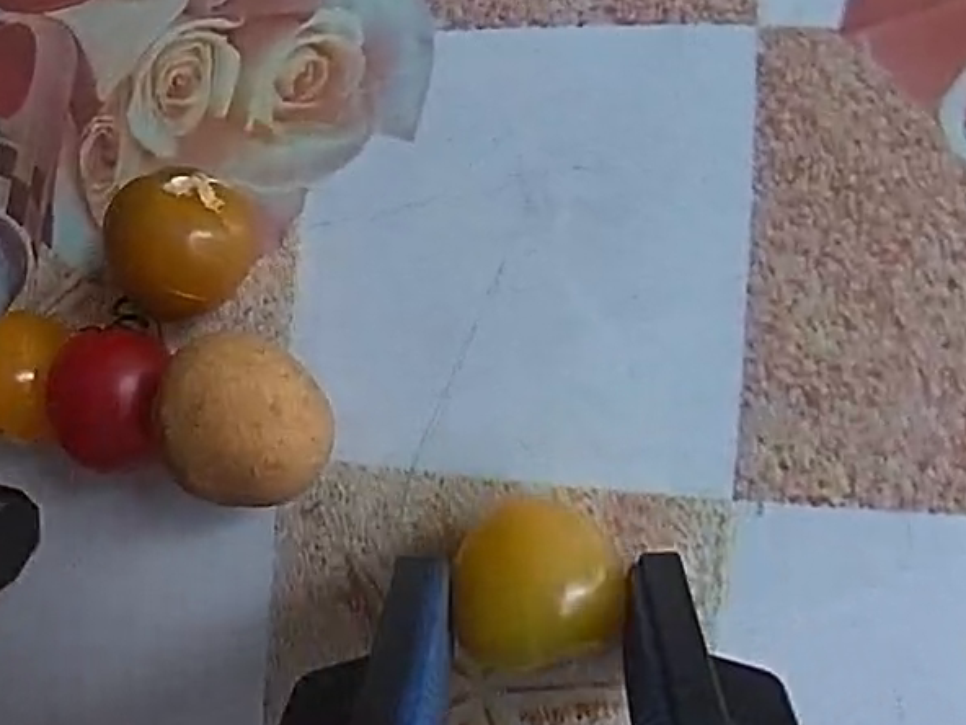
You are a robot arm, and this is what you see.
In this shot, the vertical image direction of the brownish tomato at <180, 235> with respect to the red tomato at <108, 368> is up.
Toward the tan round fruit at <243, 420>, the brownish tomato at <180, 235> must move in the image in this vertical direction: down.
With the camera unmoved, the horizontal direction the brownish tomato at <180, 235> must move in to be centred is right.
